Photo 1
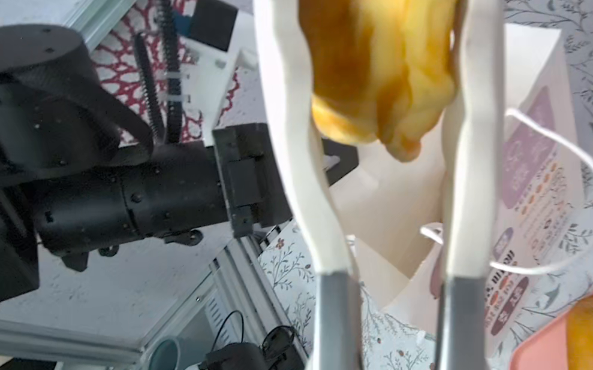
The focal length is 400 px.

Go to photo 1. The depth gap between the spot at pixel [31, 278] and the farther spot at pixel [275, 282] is 0.415 metres.
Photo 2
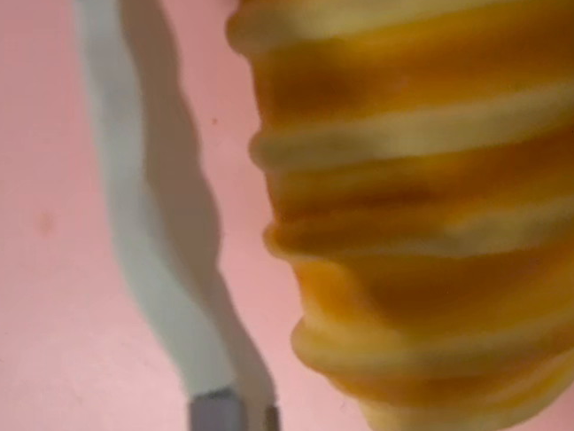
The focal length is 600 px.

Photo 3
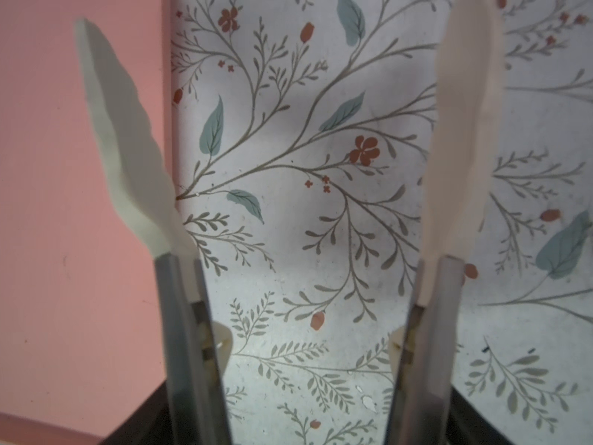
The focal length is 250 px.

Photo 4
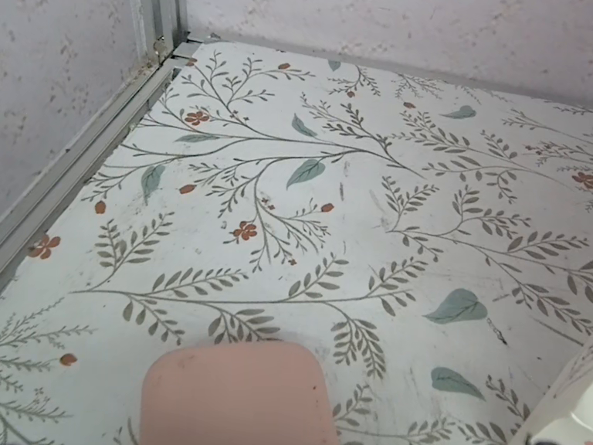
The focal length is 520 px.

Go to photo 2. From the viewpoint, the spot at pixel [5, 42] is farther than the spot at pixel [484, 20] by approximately 0.060 metres.
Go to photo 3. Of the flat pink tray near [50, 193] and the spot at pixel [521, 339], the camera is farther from the flat pink tray near [50, 193].
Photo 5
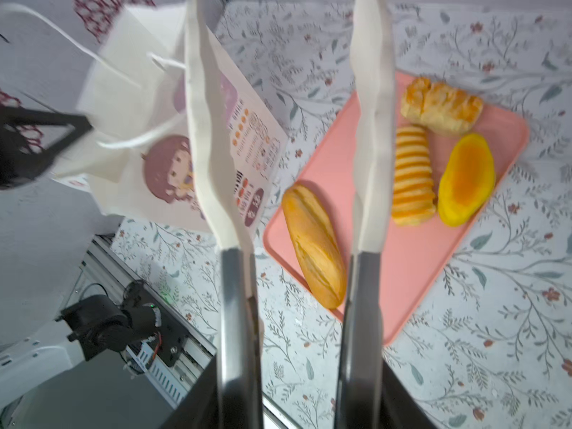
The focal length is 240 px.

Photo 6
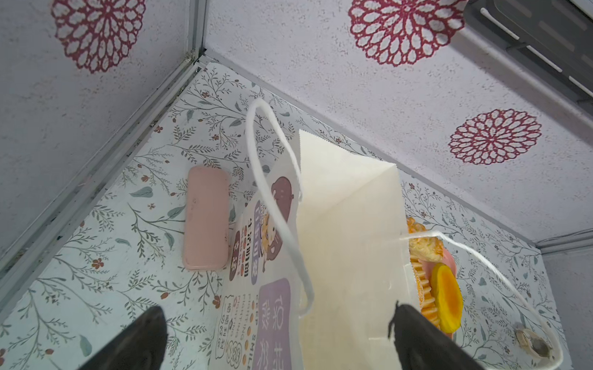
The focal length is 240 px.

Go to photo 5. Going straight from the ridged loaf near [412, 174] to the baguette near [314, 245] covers 0.173 metres.
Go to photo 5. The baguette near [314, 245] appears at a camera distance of 0.364 metres.
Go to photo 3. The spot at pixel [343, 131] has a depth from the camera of 0.135 metres.
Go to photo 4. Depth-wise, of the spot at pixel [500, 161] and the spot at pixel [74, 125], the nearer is the spot at pixel [500, 161].
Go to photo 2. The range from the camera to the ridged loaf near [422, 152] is 0.092 metres.
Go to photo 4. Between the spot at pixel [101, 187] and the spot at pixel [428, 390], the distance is 0.210 metres.
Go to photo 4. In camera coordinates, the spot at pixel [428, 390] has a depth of 0.234 metres.
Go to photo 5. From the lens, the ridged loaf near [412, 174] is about 0.337 metres away.
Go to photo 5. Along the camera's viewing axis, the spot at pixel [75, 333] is 0.385 metres out.
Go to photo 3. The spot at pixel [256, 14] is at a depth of 0.140 metres.
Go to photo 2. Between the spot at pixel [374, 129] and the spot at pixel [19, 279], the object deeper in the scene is the spot at pixel [19, 279].
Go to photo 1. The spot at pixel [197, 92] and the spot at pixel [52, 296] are 0.557 metres apart.
